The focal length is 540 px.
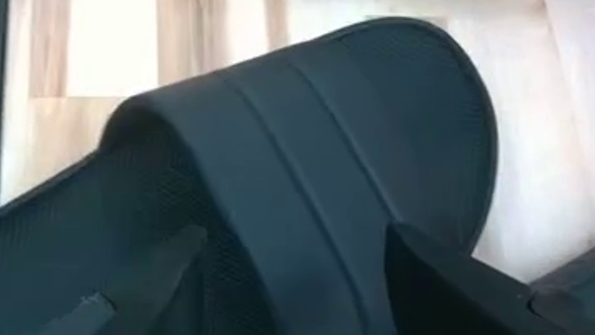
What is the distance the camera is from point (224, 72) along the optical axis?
154mm

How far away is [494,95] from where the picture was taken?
236 mm

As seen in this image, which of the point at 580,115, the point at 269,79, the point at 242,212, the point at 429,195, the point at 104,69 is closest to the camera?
the point at 242,212

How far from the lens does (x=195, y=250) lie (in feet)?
0.296

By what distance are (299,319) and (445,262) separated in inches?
1.88

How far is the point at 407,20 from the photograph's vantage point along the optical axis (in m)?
0.202

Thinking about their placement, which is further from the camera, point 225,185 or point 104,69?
point 104,69

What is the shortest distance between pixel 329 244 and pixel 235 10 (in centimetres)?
11.9

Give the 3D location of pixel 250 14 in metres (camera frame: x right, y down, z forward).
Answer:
(-0.019, -0.062, 0.216)

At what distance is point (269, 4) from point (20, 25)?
9.6 centimetres

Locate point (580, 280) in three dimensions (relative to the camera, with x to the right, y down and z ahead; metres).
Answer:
(0.094, 0.038, 0.192)

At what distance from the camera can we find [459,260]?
90mm

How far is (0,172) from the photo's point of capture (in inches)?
6.93

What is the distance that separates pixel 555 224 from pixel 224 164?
15.5cm

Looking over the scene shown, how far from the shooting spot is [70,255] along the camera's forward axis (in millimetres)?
146

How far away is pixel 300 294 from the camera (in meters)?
0.127

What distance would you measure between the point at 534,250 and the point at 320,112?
0.392 feet

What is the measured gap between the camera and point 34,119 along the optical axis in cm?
18.3

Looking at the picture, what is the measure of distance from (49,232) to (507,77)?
193 mm

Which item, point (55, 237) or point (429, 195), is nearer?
point (55, 237)

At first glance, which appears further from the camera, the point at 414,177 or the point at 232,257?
the point at 414,177

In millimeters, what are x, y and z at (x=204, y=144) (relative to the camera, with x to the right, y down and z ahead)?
(-23, -6, 133)

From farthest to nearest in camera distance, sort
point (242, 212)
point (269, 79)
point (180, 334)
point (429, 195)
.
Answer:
1. point (429, 195)
2. point (269, 79)
3. point (242, 212)
4. point (180, 334)
